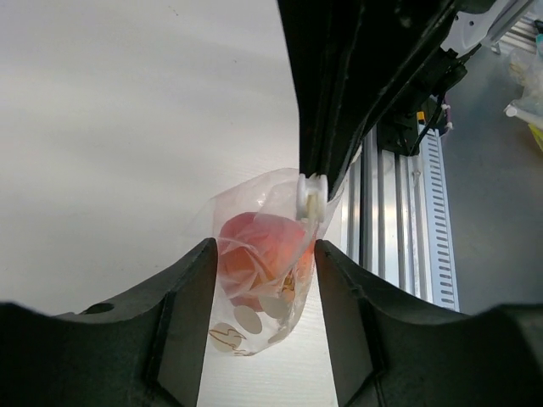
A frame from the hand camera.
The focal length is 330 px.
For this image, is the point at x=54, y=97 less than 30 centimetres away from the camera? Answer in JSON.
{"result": false}
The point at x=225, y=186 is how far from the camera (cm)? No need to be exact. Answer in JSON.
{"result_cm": 42}
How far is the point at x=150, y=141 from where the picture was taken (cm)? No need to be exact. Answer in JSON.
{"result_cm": 42}
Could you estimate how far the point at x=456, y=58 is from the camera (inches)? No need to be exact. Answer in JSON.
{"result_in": 16}
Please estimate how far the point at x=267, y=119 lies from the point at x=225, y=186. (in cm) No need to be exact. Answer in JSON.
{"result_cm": 13}
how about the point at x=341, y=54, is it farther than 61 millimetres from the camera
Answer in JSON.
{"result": true}
